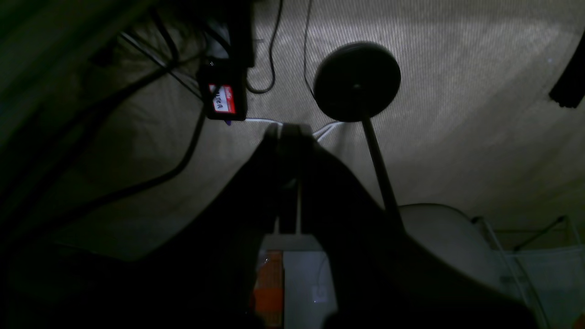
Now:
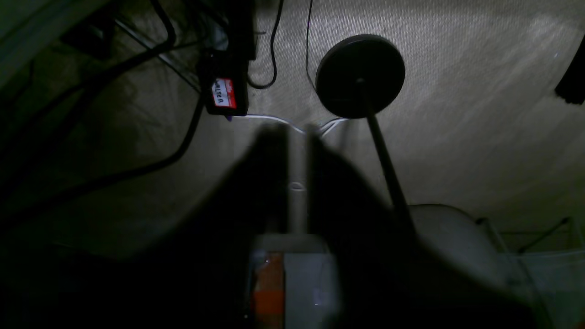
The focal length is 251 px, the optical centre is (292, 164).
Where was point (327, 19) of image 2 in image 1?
[324, 27]
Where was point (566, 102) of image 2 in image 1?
[560, 106]
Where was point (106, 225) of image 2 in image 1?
[108, 224]
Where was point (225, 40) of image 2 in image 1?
[224, 49]
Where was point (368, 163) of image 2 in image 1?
[363, 165]
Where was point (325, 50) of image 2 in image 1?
[322, 56]
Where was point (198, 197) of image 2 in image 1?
[199, 197]
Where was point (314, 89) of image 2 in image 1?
[312, 94]
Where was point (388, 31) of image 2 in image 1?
[384, 38]
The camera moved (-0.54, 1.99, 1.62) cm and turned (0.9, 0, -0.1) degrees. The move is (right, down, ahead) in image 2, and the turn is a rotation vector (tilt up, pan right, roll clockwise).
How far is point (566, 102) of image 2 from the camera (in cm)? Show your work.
Same point in image 1: (560, 106)
Lens distortion: too large to triangulate
Depth ~ 67.4 cm
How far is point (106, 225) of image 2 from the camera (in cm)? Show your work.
Same point in image 1: (108, 224)
Lens distortion: small
Corrected for the turn = (108, 224) rotated by (-0.9, 0, 0.1) degrees = (107, 228)
Disparity in y = 228 - 225 = 3 px, too small to triangulate
Depth ~ 124.0 cm
